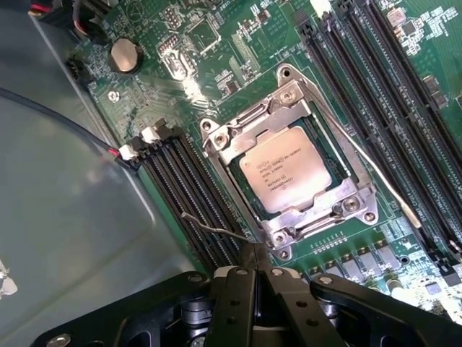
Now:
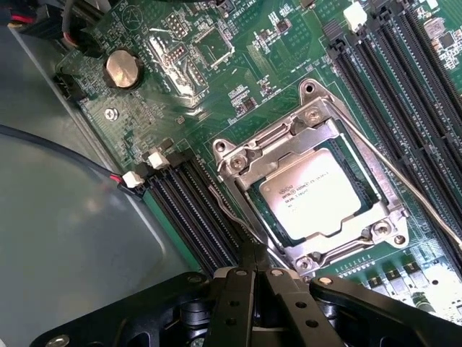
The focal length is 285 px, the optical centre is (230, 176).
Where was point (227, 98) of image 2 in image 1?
[214, 82]
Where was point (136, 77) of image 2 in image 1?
[135, 62]
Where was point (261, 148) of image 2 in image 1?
[242, 126]
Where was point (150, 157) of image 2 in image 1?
[143, 131]
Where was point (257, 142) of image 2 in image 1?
[238, 120]
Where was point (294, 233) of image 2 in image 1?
[270, 207]
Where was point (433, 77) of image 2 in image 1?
[396, 62]
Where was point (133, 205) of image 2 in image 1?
[129, 178]
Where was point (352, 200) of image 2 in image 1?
[324, 176]
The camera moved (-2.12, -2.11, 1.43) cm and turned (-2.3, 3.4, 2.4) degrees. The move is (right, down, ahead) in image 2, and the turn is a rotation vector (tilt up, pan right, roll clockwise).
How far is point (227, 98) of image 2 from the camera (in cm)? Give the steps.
Match in image 1: (214, 82)
Lens distortion: small
With the camera's turn undone = (214, 82) rotated by (2.3, -3.4, -2.4) degrees = (192, 70)
Shift in x = 192 − 227 = -35 px
Pixels from centre = 192 − 230 = -38 px
Depth = (focal length × move right − pixels from centre × move ahead) ÷ shift = (285 × (-2.12) − (-38) × 1.43) ÷ (-35) = (-604.2 − (-54.34)) ÷ (-35) = -549.86 ÷ (-35) = 15.7 cm
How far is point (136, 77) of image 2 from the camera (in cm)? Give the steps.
Match in image 1: (135, 62)
Lens distortion: small
With the camera's turn undone = (135, 62) rotated by (2.3, -3.4, -2.4) degrees = (109, 50)
Shift in x = 109 − 136 = -27 px
Pixels from centre = 109 − 230 = -121 px
Depth = (focal length × move right − pixels from centre × move ahead) ÷ shift = (285 × (-2.12) − (-121) × 1.43) ÷ (-27) = (-604.2 − (-173.03)) ÷ (-27) = -431.17 ÷ (-27) = 16.0 cm
